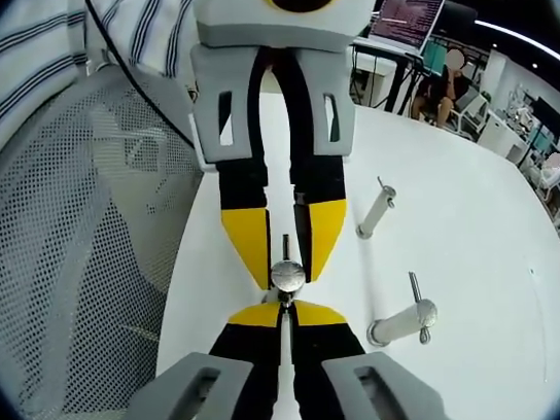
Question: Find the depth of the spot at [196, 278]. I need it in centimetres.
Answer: 17.0 centimetres

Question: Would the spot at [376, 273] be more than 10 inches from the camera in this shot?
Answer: nope

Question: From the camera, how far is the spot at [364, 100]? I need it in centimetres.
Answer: 186.4 centimetres

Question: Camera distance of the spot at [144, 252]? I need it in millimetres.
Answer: 179 millimetres

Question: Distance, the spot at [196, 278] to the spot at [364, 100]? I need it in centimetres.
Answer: 224.4 centimetres

